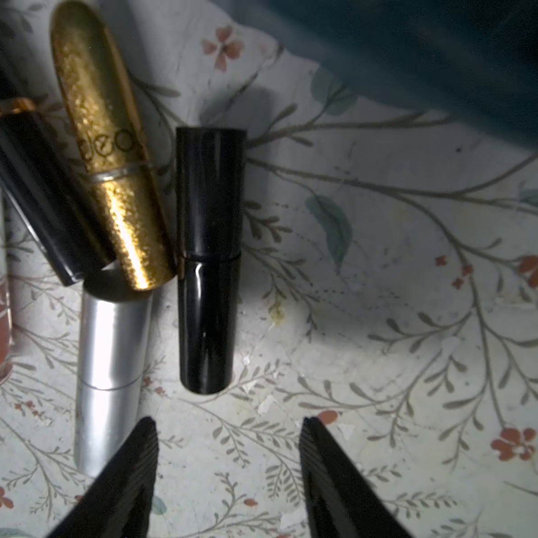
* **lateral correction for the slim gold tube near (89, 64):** left
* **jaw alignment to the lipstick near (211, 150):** left: 0.6 cm; up: 7.7 cm
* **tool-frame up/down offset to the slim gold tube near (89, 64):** up: 9.6 cm
